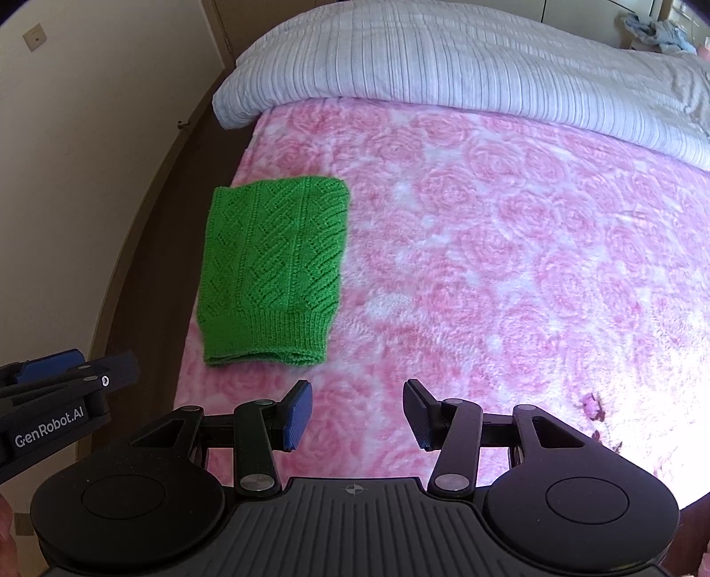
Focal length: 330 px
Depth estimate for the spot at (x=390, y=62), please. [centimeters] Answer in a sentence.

The distance from the camera to the spot at (x=390, y=62) is 54.8 centimeters.

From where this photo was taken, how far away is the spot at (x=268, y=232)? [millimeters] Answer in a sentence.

From where the picture was taken, the spot at (x=268, y=232) is about 449 millimeters away.

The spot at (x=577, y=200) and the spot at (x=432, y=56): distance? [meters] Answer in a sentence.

The vector from the spot at (x=577, y=200) to the spot at (x=432, y=56) has a length of 0.415 meters.

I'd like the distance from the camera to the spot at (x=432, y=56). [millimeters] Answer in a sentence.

In this image, the depth of the spot at (x=432, y=56) is roughly 536 millimeters.

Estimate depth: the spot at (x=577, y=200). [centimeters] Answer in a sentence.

The distance from the camera to the spot at (x=577, y=200) is 50.4 centimeters.

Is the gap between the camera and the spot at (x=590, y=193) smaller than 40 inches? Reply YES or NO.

YES

